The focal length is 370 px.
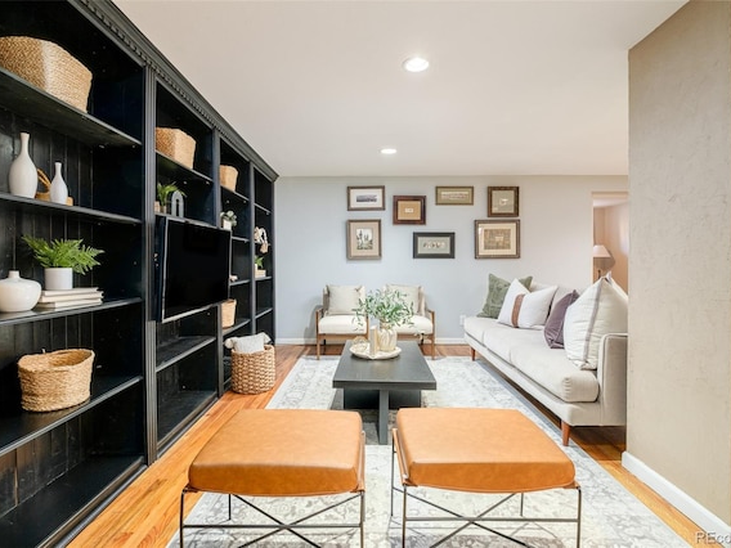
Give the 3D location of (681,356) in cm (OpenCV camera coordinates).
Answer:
(143, 37, 167)

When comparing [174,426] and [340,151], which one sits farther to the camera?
[340,151]

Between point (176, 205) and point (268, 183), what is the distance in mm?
2414

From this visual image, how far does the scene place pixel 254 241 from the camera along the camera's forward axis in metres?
4.01

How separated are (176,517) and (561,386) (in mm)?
2120

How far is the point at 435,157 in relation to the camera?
420 centimetres

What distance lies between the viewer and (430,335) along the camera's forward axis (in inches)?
180

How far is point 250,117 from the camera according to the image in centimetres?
300

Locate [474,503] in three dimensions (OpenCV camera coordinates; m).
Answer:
(0.50, 1.06, 1.71)

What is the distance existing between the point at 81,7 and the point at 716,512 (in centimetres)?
336

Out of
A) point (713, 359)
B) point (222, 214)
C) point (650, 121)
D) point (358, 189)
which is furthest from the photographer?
point (358, 189)

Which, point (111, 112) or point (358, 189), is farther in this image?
point (358, 189)

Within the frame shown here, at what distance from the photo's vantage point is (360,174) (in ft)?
16.4

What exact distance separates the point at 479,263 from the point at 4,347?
4.77 meters

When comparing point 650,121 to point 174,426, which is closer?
point 650,121

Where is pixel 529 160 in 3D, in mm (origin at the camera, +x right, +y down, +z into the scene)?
(1920, -1335, 4336)

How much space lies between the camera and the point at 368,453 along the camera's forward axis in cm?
217

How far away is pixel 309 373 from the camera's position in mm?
3739

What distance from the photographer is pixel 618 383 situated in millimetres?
2167

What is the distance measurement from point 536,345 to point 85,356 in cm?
286

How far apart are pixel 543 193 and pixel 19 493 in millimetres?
5712

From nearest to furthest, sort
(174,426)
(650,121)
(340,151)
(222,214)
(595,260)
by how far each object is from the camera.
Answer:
(650,121)
(174,426)
(222,214)
(340,151)
(595,260)

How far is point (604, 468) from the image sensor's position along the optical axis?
203 cm
